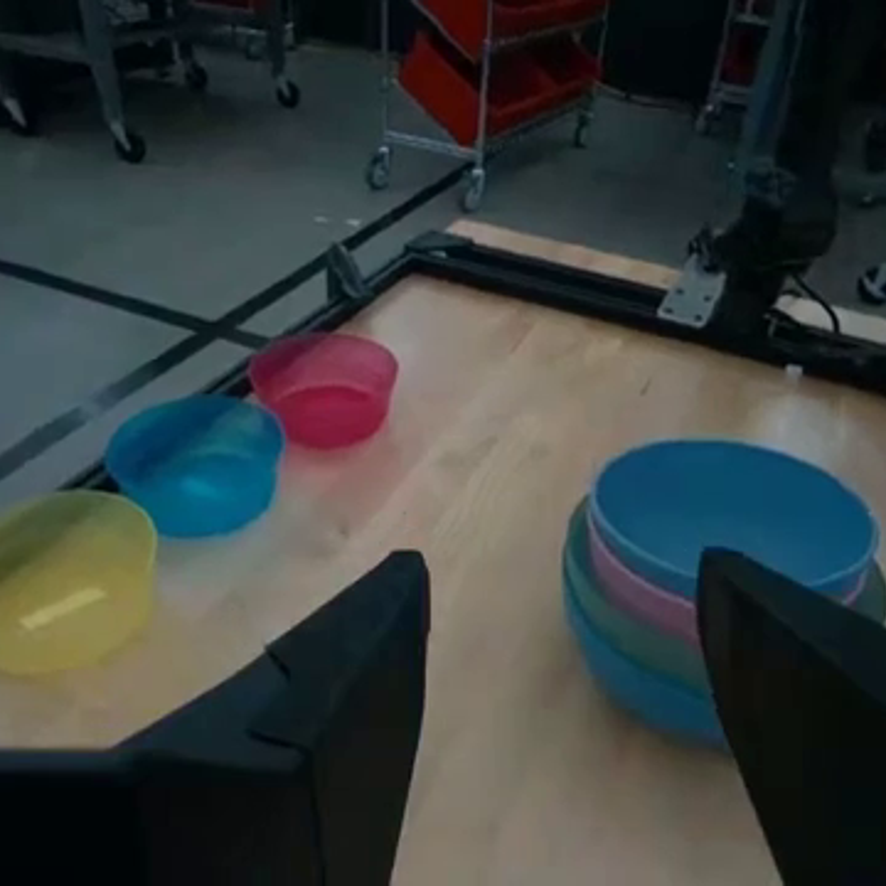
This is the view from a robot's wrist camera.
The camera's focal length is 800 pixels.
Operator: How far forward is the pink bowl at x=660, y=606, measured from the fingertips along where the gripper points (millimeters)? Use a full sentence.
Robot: The approach-axis offset between the TCP and the pink bowl at x=660, y=606 is 229mm.
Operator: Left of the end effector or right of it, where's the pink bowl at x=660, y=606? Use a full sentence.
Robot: Compared with the jaws, the pink bowl at x=660, y=606 is off to the right.
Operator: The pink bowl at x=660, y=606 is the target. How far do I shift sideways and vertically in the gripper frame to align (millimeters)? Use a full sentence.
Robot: Aligning the claw with the pink bowl at x=660, y=606 in gripper coordinates takes 67mm right and 140mm down.
